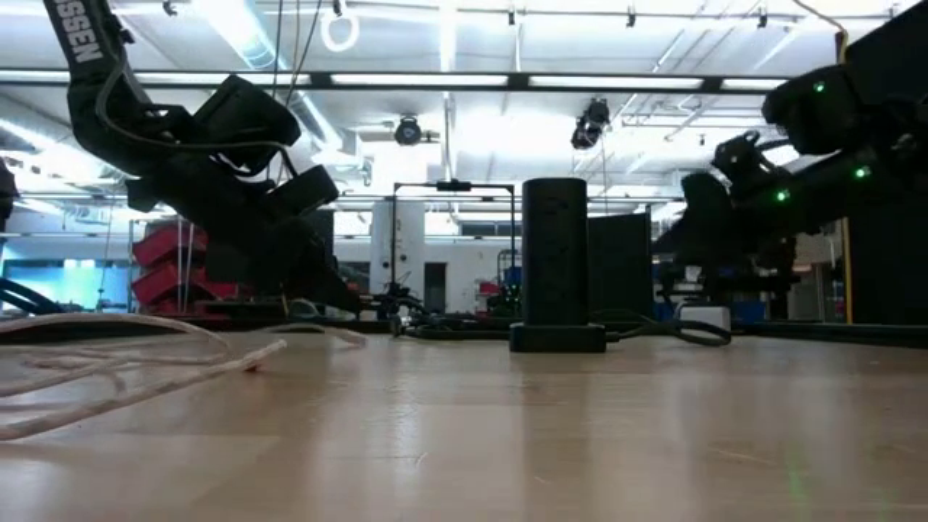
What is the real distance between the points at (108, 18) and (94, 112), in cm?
11.5
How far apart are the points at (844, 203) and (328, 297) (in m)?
0.465
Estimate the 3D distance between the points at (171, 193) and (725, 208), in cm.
48.4
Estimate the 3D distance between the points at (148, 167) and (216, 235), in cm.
9.5
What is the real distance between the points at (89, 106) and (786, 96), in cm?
60.6
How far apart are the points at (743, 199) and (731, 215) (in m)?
0.055
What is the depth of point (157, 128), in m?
0.389
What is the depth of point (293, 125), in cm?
44.9
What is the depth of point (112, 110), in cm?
38.3
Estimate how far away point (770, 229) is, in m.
0.452
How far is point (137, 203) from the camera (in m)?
0.397
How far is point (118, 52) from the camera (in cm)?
41.8
